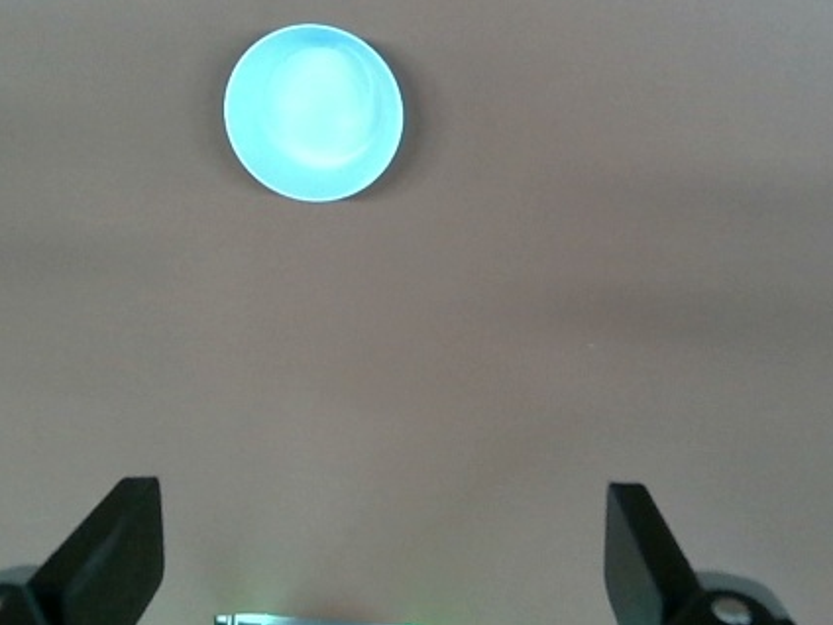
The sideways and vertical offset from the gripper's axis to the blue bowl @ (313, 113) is 7.8 centimeters left and 9.4 centimeters up.
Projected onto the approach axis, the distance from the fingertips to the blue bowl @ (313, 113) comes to 40.3 centimeters.
